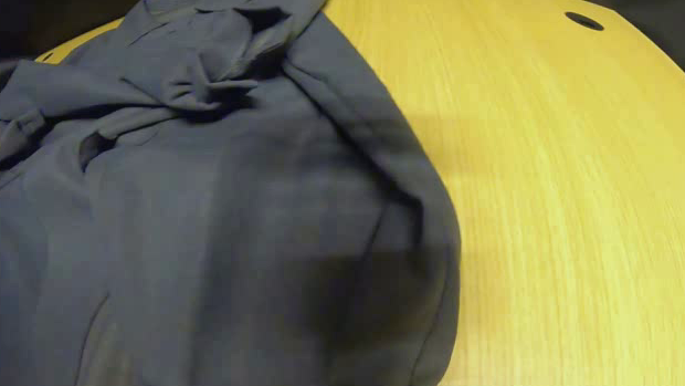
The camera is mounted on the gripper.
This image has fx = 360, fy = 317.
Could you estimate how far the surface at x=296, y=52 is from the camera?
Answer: About 27.2 centimeters.
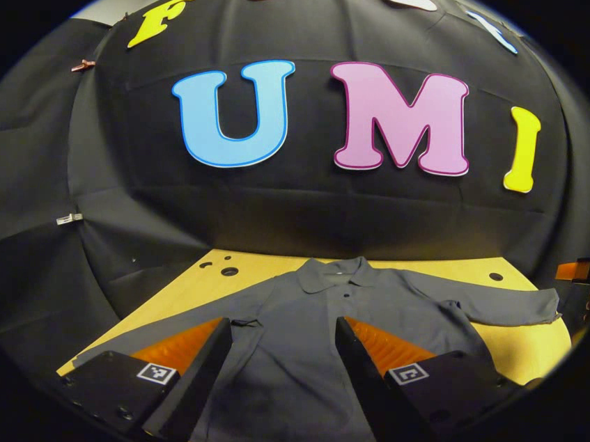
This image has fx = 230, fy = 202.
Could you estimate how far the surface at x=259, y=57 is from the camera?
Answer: About 39.5 centimeters.
